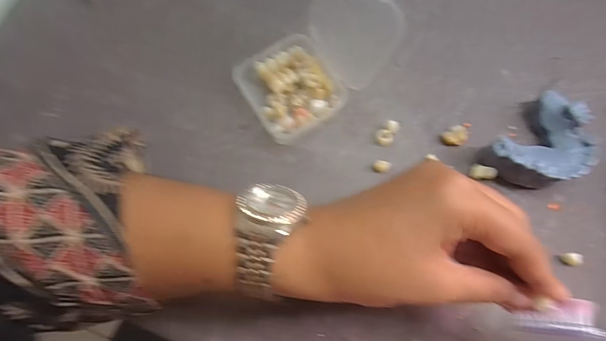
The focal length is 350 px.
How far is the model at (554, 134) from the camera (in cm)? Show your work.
Endpoints: (505, 182), (585, 103)
Physical size ≈ 7.4 cm
Size in the image = √((585 - 505)² + (182 - 103)²) = 112 px
Depth = focal length × physical size / size in the image = 350 × 7.4 / 112 = 23.1 cm
